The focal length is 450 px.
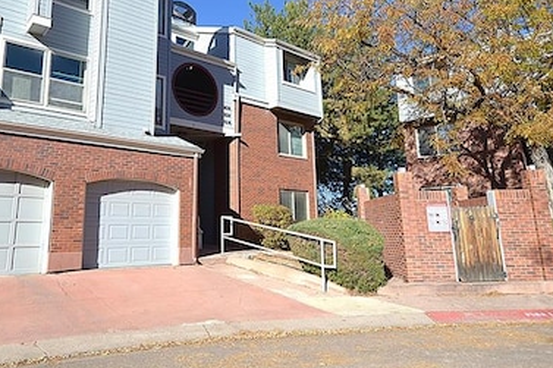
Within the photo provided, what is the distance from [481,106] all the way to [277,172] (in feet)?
27.1

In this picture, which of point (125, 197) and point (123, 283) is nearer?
point (123, 283)

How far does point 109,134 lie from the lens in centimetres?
1116

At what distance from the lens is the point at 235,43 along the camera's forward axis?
19.5 meters

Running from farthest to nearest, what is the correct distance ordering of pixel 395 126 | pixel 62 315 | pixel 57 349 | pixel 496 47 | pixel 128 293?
pixel 395 126 > pixel 496 47 > pixel 128 293 > pixel 62 315 > pixel 57 349

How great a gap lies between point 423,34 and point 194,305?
1130 cm

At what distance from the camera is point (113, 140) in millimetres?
11169

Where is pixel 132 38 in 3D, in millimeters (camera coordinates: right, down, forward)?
(-4543, -4583, 13477)

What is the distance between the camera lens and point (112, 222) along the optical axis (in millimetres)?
11233

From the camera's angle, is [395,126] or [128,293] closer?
[128,293]

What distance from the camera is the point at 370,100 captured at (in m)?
17.7

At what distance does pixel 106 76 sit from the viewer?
41.4 ft

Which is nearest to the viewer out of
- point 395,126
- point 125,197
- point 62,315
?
point 62,315

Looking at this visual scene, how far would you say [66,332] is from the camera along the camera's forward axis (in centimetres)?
678

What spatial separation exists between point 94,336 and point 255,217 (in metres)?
11.4

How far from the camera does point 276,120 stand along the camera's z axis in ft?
66.7

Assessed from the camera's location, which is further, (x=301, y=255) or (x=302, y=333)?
(x=301, y=255)

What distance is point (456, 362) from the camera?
628cm

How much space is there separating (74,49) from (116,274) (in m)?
6.82

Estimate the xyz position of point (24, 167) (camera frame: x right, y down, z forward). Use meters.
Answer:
(-5.65, -0.35, 9.55)

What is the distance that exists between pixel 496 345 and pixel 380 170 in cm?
2143

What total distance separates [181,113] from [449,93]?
973 centimetres

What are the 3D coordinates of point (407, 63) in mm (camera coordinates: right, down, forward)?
(4487, -4231, 16001)
